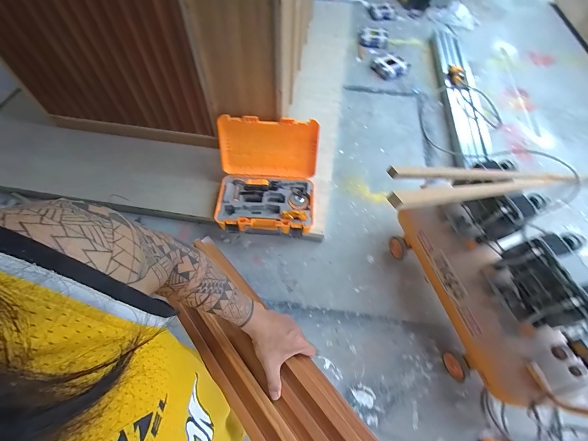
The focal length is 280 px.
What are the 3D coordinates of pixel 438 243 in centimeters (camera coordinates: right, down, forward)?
(65.0, 10.4, 124.8)

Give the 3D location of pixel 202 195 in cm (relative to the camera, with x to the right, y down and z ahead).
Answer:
(-60.0, -16.2, 182.9)

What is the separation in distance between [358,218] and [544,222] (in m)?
1.172

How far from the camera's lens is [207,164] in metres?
1.751

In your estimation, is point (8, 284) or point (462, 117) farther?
point (462, 117)

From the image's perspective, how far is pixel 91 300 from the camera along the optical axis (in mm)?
171

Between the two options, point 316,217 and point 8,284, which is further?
point 316,217

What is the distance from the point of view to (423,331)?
1.401m

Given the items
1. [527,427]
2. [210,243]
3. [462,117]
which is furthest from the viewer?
[462,117]

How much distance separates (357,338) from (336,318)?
13.4 cm

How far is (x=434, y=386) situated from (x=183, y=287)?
4.476 feet

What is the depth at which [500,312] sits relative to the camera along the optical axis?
1035 millimetres

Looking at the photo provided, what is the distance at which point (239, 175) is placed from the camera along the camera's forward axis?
1.635 metres

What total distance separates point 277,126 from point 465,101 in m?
1.744

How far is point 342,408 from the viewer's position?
508 millimetres

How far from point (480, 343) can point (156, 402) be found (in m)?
1.204

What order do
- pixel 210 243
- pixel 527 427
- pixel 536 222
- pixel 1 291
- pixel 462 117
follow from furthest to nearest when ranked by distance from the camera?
1. pixel 462 117
2. pixel 536 222
3. pixel 527 427
4. pixel 210 243
5. pixel 1 291

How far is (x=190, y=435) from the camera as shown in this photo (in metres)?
0.288

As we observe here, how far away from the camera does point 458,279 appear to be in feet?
3.849

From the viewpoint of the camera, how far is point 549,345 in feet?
3.009

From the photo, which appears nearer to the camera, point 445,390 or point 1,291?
point 1,291

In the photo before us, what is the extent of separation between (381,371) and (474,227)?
77.4 cm

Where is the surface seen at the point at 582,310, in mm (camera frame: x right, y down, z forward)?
(848, 265, 816)
